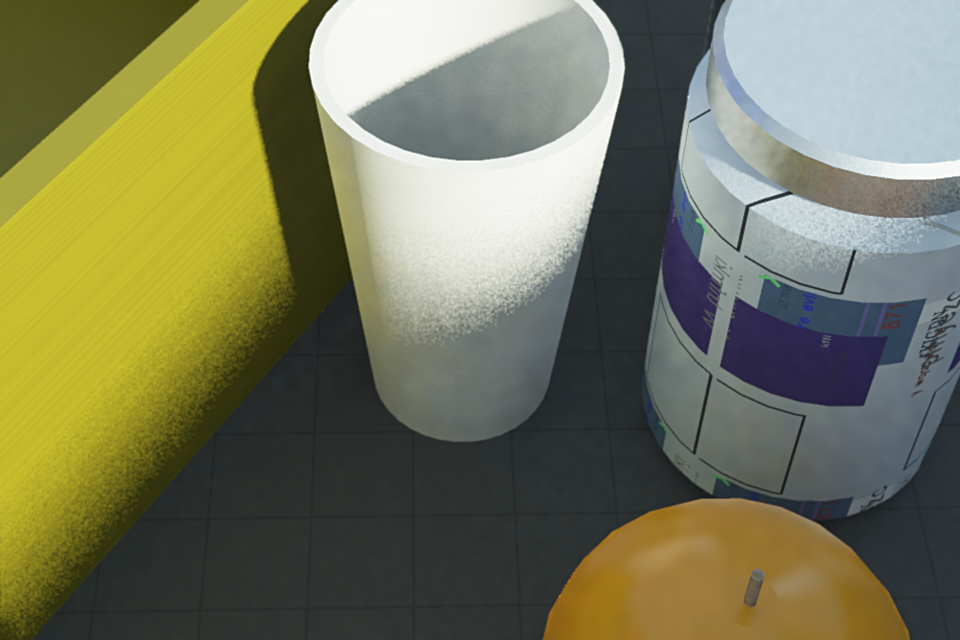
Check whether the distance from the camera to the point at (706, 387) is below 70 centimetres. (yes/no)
yes

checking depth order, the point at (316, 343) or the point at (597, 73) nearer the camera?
The point at (597, 73) is closer to the camera.

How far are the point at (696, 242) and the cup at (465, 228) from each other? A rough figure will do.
Just about 5 centimetres.

